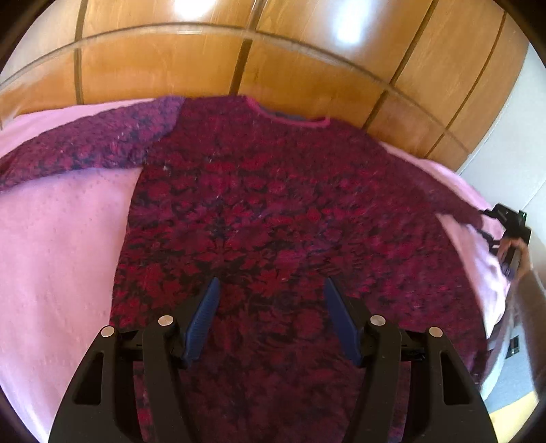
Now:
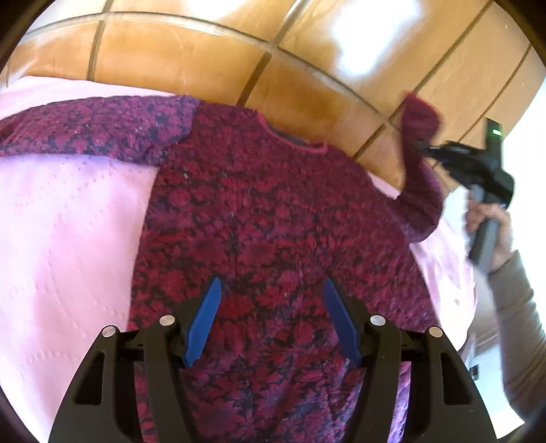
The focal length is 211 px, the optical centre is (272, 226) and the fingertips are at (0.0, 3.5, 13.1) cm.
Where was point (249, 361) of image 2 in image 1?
[241, 361]
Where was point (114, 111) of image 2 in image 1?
[99, 125]
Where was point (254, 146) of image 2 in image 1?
[244, 129]
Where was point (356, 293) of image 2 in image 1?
[373, 270]
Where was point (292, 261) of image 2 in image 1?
[290, 239]
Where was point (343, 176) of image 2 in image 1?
[349, 145]
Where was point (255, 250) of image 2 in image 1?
[246, 232]
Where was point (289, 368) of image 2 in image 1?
[290, 368]
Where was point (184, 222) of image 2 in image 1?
[164, 214]
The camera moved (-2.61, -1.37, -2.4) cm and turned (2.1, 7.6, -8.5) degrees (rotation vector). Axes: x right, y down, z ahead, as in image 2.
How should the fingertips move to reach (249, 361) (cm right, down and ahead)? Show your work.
Match in image 1: (241, 361)
Lens distortion: too large to triangulate
Depth by eye ≈ 11.2 cm
Right of the camera ≈ -1.4 cm
Down from the camera ≈ 8.5 cm
From the fingertips = (right, down, depth) - fingertips = (-1.4, 8.5, 11.2) - (0.0, 3.5, 13.1) = (-1.4, 5.0, -1.9) cm
If I closed now, would that point be between the fingertips? no
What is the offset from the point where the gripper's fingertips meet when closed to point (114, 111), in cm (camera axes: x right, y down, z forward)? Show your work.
Match in image 1: (99, 125)
Lens distortion: too large to triangulate
Depth by eye ≈ 17.0 cm
Right of the camera ≈ -19.0 cm
Down from the camera ≈ -13.7 cm
From the fingertips = (right, down, depth) - fingertips = (-19.0, -13.7, 17.0) - (0.0, 3.5, 13.1) = (-19.0, -17.2, 3.9) cm
If I closed now, would that point be between the fingertips? no
